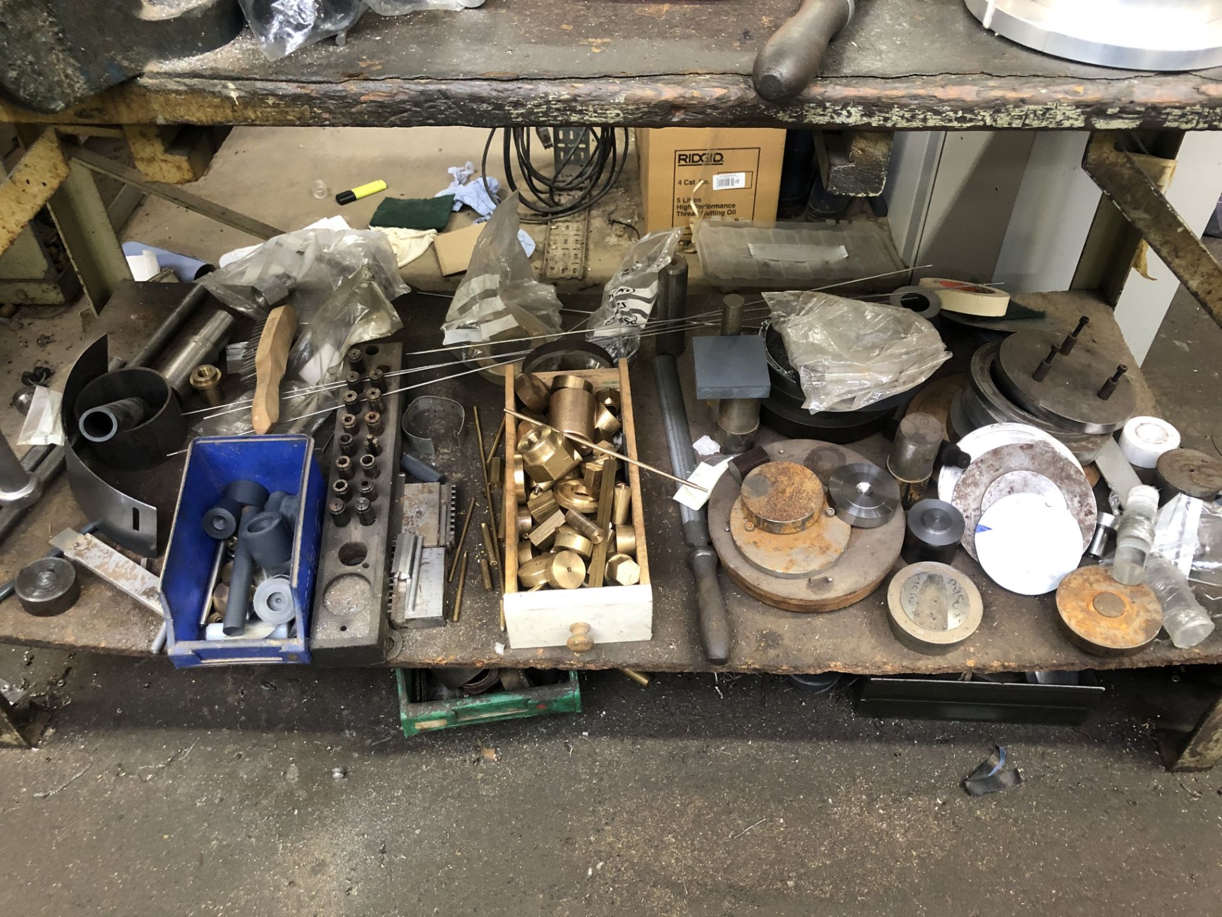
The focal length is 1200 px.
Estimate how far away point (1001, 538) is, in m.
1.685
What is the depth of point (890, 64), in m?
1.390
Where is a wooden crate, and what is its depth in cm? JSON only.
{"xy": [580, 602], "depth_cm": 154.9}
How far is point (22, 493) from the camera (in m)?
1.753
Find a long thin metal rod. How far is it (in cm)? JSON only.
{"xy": [605, 451], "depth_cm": 167.8}
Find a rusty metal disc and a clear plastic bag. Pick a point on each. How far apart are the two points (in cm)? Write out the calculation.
Rusty metal disc: at (832, 576), depth ~ 163.8 cm
Clear plastic bag: at (305, 270), depth ~ 213.4 cm
Gap in the image plane ~ 97.8 cm
Depth gap = 213.4 - 163.8 = 49.6 cm
Straight-line distance = sqrt(gap in the image plane**2 + depth gap**2) = sqrt(97.8**2 + 49.6**2) = 109.7 cm
